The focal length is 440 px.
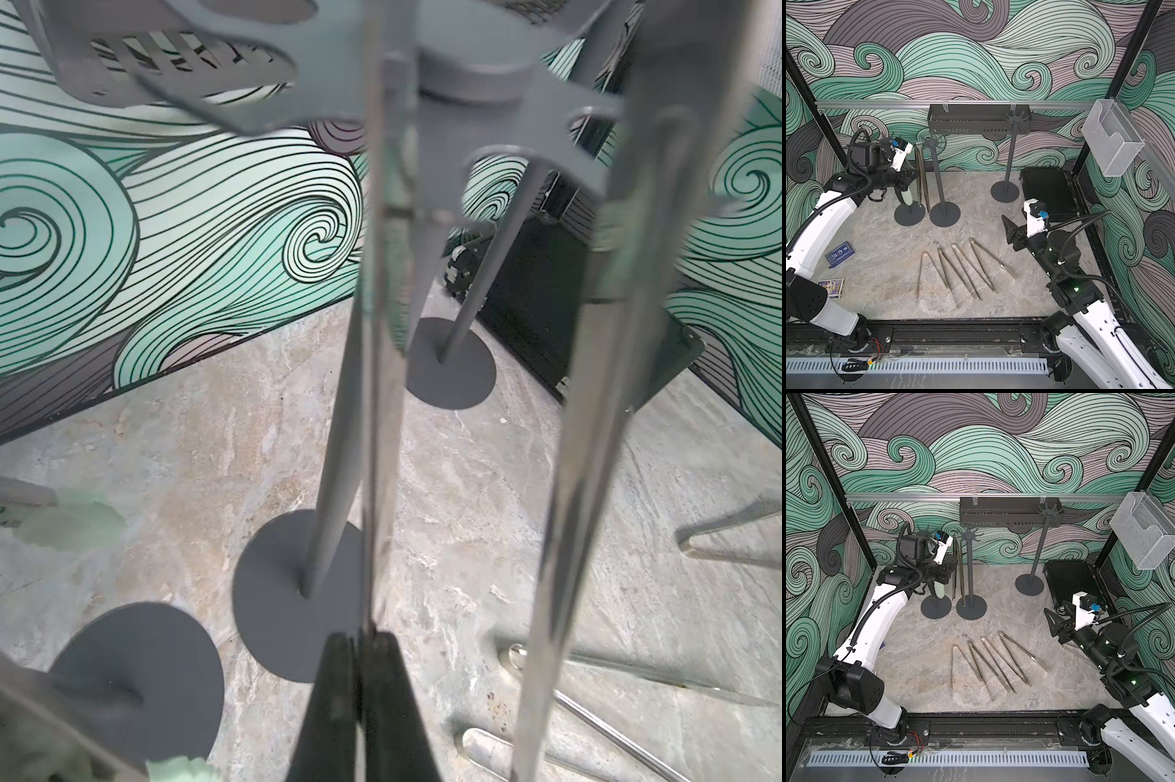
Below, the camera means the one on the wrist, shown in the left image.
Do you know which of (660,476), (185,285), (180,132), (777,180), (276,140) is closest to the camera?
(180,132)

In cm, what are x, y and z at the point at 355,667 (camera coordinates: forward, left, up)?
(8.2, 0.7, -4.9)

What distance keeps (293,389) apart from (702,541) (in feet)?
1.621

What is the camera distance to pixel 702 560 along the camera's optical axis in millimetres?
509

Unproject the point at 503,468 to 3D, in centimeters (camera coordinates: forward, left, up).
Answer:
(51.9, -12.8, -8.5)

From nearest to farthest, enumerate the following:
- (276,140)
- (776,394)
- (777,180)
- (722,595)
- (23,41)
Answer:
(23,41) < (276,140) < (722,595) < (777,180) < (776,394)

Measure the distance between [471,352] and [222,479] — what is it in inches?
13.88

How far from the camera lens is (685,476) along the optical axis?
0.567 m

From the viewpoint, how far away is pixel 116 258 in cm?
39.2

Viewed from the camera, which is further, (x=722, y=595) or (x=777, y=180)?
(x=777, y=180)

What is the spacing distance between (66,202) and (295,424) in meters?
0.281

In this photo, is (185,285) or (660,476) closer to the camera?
(185,285)

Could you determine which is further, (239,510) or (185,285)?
(185,285)

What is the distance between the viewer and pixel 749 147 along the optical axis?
1.981 feet

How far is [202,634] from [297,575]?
0.301 feet

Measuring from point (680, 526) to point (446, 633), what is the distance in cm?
30.8

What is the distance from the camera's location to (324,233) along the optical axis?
1.755 feet

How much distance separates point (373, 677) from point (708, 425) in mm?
691

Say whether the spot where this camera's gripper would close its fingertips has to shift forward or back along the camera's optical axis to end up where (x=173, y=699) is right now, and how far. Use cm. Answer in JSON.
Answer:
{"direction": "forward", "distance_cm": 24.0}

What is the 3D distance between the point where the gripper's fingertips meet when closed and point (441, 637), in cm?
35.6

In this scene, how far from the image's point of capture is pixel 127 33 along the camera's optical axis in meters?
0.171

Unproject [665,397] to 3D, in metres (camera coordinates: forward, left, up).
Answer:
(0.634, -0.372, -0.010)

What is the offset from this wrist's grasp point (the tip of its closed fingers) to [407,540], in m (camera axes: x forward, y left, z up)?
(0.355, -0.023, -0.091)

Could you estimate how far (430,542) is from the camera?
45.3 centimetres

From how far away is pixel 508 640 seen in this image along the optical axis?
41.9cm

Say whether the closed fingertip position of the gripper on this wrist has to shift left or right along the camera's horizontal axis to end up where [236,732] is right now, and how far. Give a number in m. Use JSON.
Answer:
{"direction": "left", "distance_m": 0.115}

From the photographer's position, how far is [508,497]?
1.639ft
